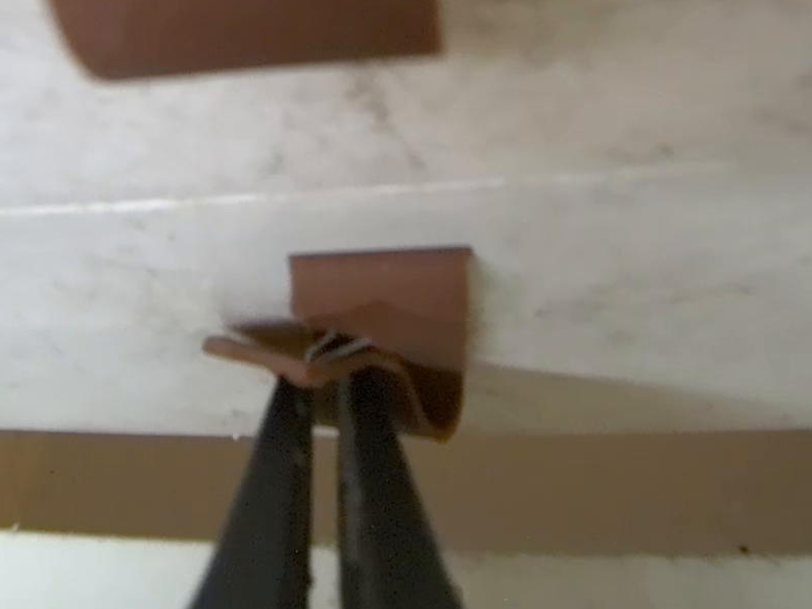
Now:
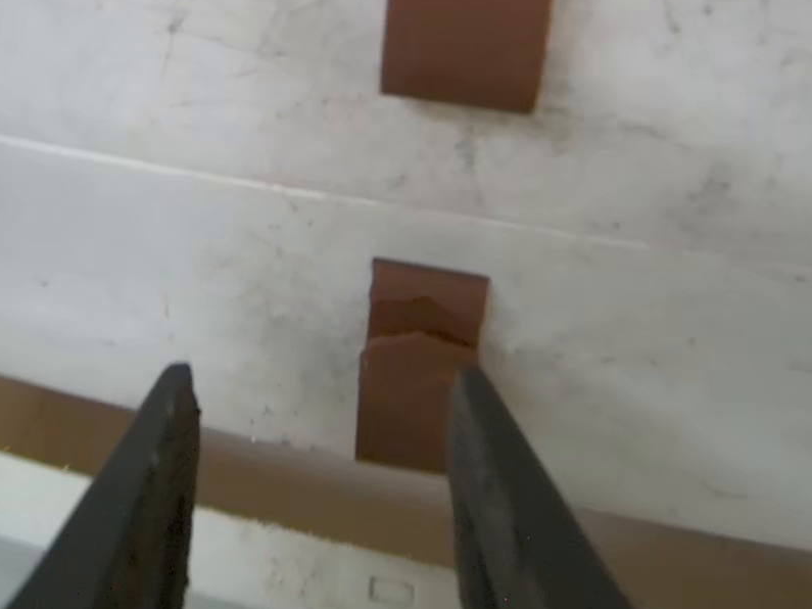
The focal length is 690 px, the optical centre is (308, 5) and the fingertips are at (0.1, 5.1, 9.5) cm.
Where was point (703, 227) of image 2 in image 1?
out of view
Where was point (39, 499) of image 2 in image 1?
out of view
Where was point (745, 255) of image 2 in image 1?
out of view
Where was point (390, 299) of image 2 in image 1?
[321, 310]
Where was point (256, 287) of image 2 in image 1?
[150, 310]
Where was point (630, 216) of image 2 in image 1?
[690, 132]
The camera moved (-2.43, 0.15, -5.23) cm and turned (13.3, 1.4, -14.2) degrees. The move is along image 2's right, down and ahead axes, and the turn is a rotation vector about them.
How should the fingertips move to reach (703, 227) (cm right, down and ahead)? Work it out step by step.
In image 1: out of view, so can't triangulate
Estimated depth ≈ 10.6 cm
Right of the camera ≈ 6.1 cm
Down from the camera ≈ 3.2 cm
Offset = (right, down, depth) - fingertips = (6.1, 3.2, 10.6) - (0.1, 5.1, 9.5) = (6.0, -1.9, 1.1) cm
Between the fingers? no
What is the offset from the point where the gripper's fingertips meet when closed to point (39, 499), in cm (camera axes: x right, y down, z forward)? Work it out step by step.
In image 1: out of view, so can't triangulate
Estimated depth ≈ 14.3 cm
Right of the camera ≈ -5.6 cm
Down from the camera ≈ 9.6 cm
Offset = (right, down, depth) - fingertips = (-5.6, 9.6, 14.3) - (0.1, 5.1, 9.5) = (-5.7, 4.5, 4.8) cm
Between the fingers? no
